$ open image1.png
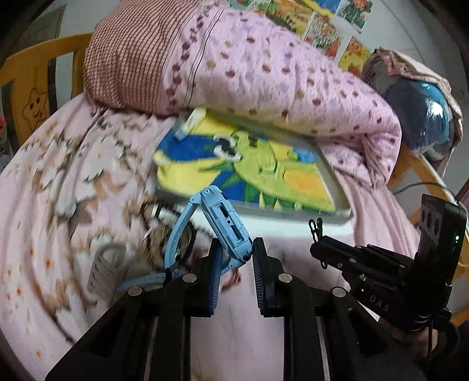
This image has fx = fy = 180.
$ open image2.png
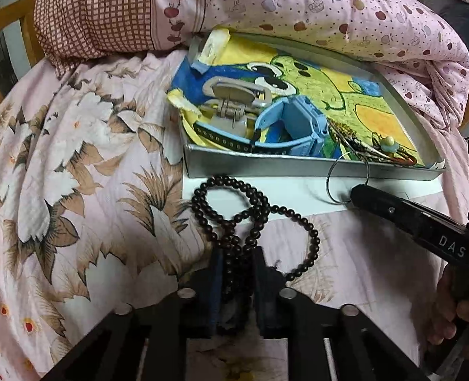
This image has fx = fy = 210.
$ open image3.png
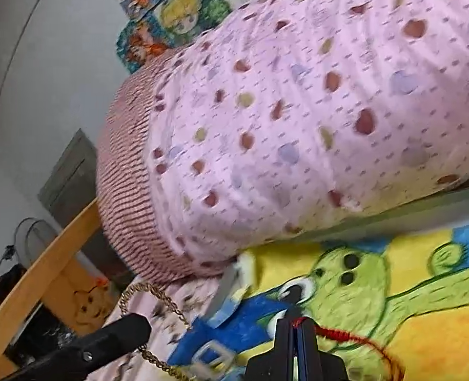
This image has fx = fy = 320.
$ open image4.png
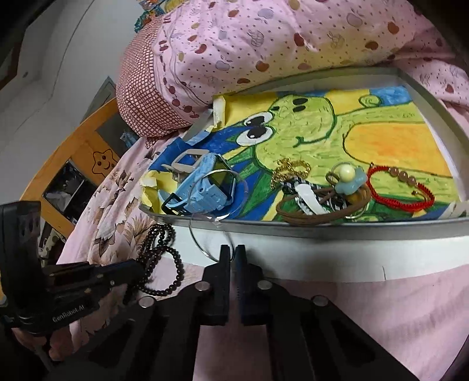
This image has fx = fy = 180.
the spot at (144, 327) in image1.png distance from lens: 0.05 metres
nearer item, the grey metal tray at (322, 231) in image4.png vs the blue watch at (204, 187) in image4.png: the grey metal tray
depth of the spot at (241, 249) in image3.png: 0.39 metres
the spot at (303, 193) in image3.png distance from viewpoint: 0.27 metres
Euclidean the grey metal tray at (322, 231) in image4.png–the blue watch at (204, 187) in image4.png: 0.09 metres
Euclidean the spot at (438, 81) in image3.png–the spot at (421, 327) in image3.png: 0.19 metres
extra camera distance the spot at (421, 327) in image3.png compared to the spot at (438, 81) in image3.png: 0.04 metres
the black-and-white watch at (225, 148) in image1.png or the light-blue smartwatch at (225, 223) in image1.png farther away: the black-and-white watch
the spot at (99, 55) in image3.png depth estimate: 1.18 metres
